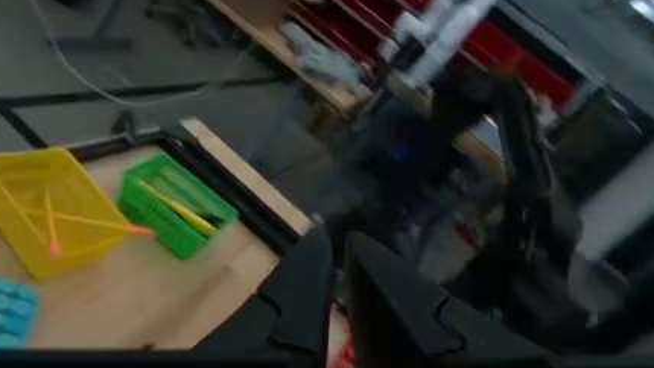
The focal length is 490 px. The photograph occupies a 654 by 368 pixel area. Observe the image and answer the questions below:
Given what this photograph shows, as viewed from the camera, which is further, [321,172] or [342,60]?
[321,172]

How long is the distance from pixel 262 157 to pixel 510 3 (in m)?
2.746

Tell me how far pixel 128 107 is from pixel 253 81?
1.771 meters

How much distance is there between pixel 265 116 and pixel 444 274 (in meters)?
1.782

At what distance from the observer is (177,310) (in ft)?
1.961

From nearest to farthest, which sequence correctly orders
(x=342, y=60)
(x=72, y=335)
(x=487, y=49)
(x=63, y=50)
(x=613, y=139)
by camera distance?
(x=72, y=335) < (x=342, y=60) < (x=63, y=50) < (x=487, y=49) < (x=613, y=139)

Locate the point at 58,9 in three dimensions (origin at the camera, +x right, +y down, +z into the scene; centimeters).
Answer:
(-169.9, -110.1, 297.4)

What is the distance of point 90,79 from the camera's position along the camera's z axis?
8.475 feet

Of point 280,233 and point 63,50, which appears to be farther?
point 63,50

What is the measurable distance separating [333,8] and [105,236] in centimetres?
413.7

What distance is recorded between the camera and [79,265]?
1.737 ft

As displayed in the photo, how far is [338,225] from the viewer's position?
0.784m

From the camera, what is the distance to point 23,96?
2.095 metres

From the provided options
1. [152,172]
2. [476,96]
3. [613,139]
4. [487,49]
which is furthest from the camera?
[613,139]

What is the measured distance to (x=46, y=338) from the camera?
46.1 cm

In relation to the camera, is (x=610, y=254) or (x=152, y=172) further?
(x=610, y=254)

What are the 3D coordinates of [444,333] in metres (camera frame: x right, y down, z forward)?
(0.015, 0.019, 0.064)

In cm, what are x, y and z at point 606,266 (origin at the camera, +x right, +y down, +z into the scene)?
(273.1, 81.2, 500.4)

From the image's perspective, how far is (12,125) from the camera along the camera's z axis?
1.919m

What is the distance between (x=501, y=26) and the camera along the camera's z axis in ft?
13.930

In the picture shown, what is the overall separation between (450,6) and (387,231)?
1821mm

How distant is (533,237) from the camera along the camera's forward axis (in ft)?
1.722

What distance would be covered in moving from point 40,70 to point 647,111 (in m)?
4.722
